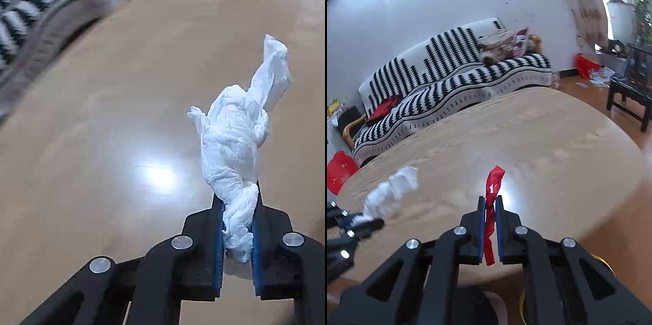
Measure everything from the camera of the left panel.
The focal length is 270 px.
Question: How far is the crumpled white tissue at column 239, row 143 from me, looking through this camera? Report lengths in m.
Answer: Approximately 0.106 m.

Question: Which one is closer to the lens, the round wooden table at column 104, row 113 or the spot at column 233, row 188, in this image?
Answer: The spot at column 233, row 188.

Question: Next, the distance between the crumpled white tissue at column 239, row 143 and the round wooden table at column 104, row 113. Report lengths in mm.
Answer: Approximately 270 mm.

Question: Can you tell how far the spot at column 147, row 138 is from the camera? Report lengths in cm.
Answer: Approximately 29.7 cm.

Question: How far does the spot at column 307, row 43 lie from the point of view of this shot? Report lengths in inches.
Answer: Approximately 10.5 in.

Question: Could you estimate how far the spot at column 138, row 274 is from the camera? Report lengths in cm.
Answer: Approximately 7.1 cm.

